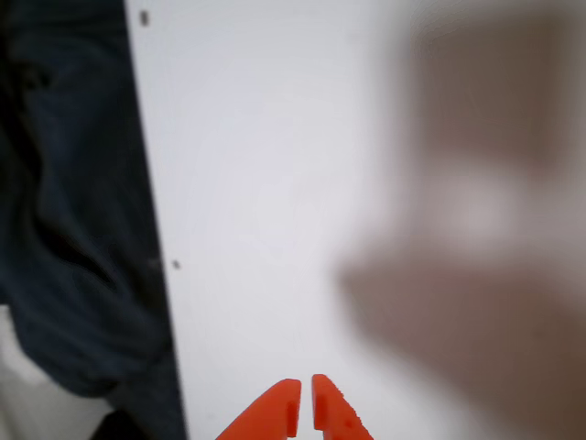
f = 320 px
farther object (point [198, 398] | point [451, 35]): Point [198, 398].
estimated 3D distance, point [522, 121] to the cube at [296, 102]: No cube in this image.
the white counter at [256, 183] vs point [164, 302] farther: Point [164, 302].
